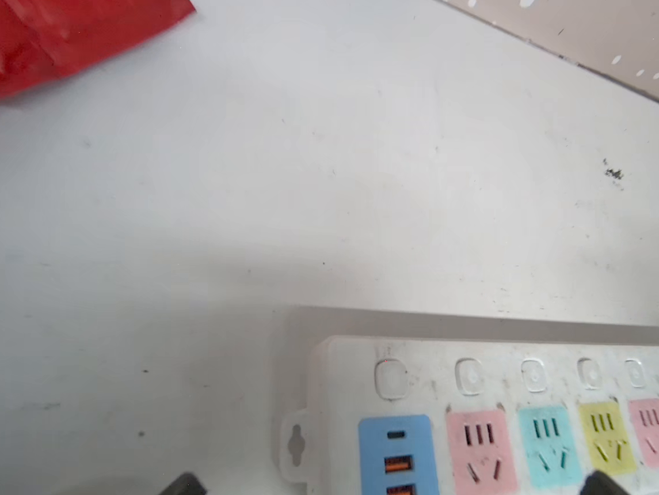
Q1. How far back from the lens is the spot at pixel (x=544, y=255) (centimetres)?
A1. Around 27.0 cm.

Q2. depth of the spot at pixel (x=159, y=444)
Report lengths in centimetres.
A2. Looks like 16.0 cm.

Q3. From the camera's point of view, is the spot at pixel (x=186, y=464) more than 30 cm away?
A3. Nope.

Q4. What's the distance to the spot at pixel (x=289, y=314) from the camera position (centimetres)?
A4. It's about 19.7 cm away.

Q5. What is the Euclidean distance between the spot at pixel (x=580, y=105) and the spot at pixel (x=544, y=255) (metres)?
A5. Somewhere around 0.210 m.

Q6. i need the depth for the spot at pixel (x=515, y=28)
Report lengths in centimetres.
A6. 42.8 cm or so.

